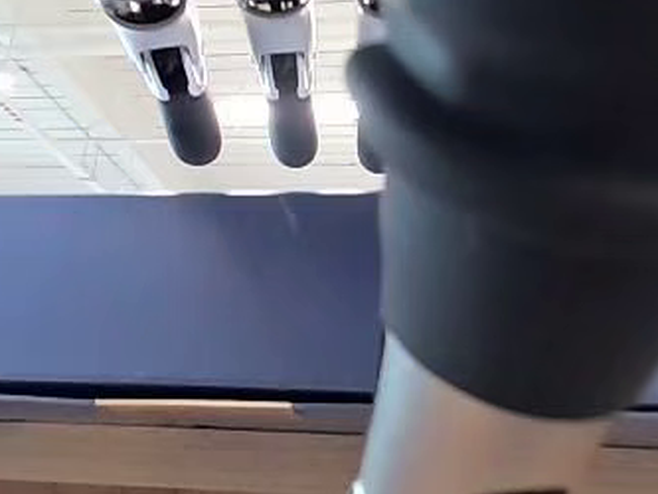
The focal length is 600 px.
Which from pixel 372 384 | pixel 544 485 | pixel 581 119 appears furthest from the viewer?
pixel 372 384

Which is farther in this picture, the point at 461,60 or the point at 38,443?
the point at 38,443

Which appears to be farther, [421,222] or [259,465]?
[259,465]

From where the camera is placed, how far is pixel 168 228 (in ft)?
0.469

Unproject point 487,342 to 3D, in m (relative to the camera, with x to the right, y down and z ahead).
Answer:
(0.015, 0.009, 0.054)

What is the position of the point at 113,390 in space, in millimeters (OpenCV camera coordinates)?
(-48, 32, 136)

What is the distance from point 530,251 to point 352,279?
0.086 metres

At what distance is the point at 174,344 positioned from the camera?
135 millimetres

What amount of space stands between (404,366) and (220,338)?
7.7 centimetres

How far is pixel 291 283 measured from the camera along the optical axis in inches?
5.31

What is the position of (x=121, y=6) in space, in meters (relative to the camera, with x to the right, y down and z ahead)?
(-0.031, -0.036, 0.092)

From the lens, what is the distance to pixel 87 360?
0.451ft

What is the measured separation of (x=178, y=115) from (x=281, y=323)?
5.5cm

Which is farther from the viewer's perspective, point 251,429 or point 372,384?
point 251,429

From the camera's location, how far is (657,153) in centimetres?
4.4

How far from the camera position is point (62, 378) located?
13.7 cm

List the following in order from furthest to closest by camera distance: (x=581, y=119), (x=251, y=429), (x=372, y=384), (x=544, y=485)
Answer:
1. (x=251, y=429)
2. (x=372, y=384)
3. (x=544, y=485)
4. (x=581, y=119)

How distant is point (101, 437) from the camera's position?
0.174m

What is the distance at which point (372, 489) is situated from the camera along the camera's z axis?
76mm

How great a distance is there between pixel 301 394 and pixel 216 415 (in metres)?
0.027

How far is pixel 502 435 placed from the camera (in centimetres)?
5.9

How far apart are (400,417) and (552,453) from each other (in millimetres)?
17
